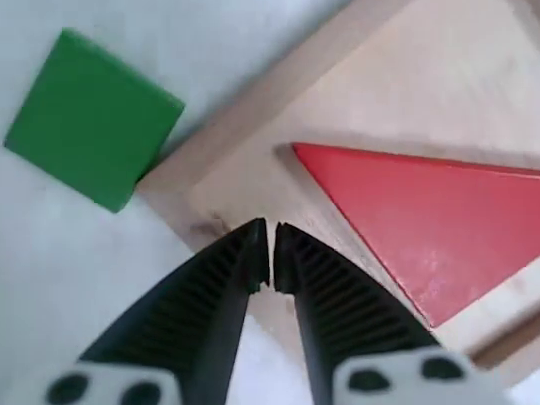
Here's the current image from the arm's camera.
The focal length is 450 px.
<question>Where along the depth axis is the square wooden tray, counting from the camera?</question>
<answer>0.124 meters</answer>
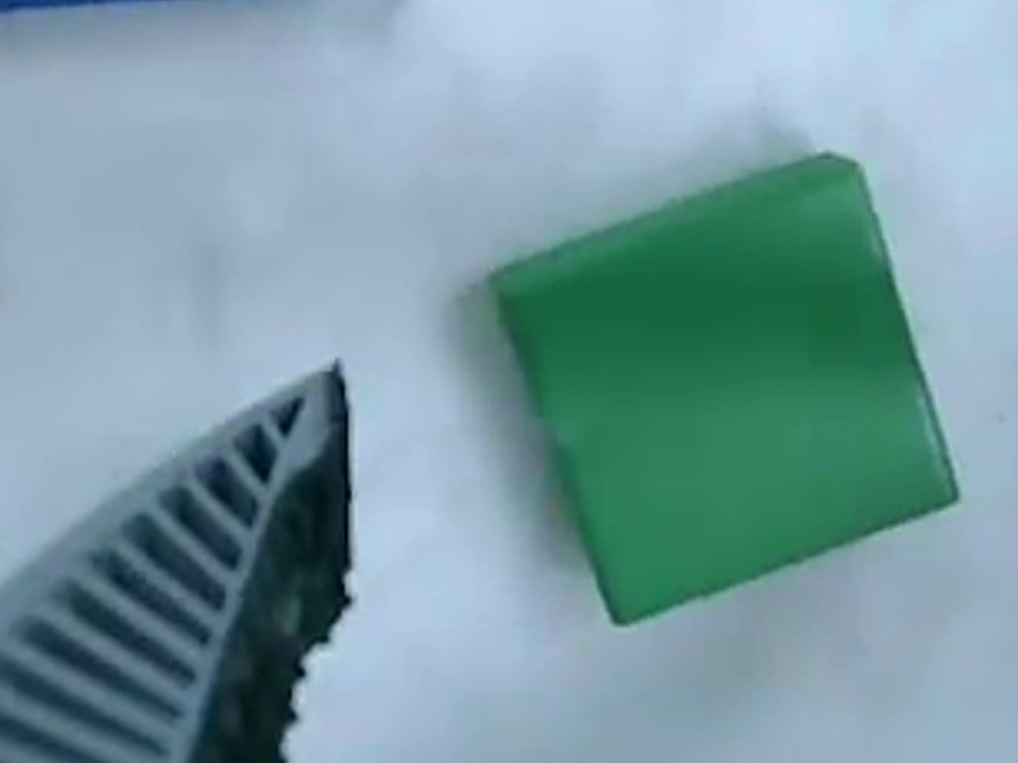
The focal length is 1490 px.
<question>Where along the depth axis is the green square, counting from the camera?</question>
<answer>0.140 meters</answer>
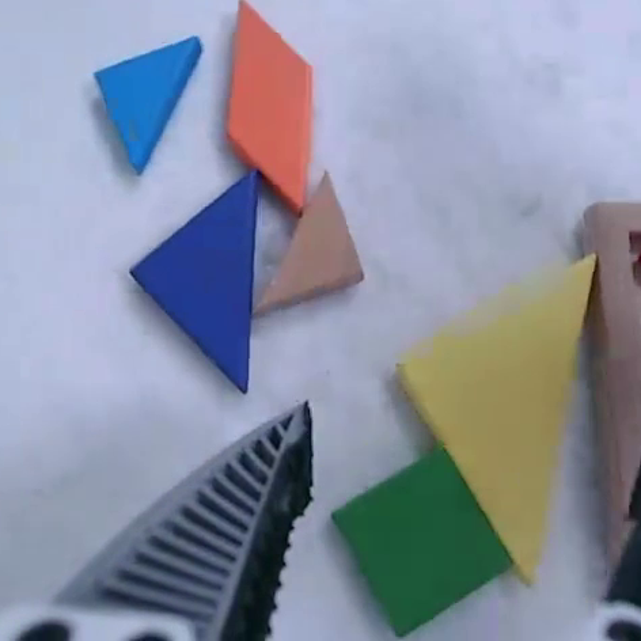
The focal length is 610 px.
<question>Where along the depth axis is the green square, counting from the camera?</question>
<answer>0.164 meters</answer>
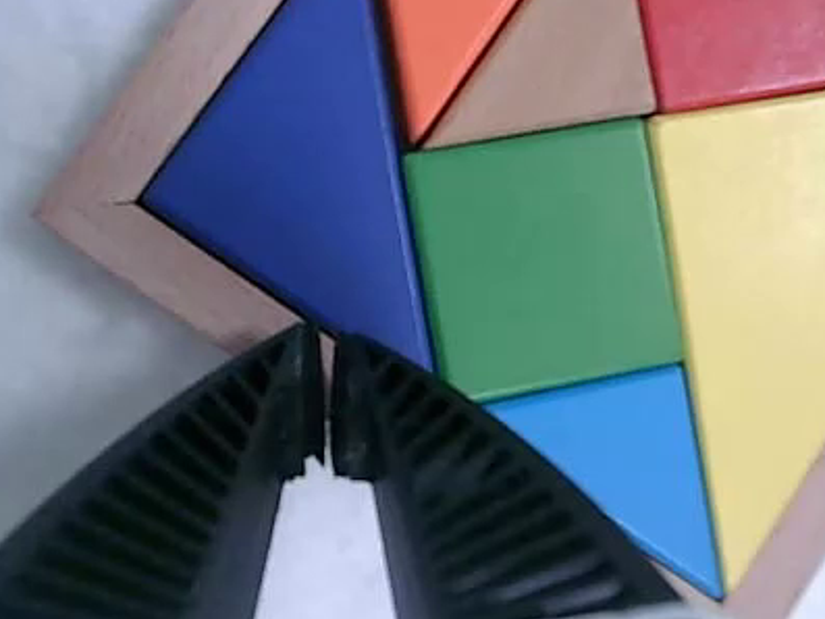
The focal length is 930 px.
<question>Where along the depth axis is the tan triangle at (x=562, y=59), counting from the camera?</question>
<answer>0.129 meters</answer>
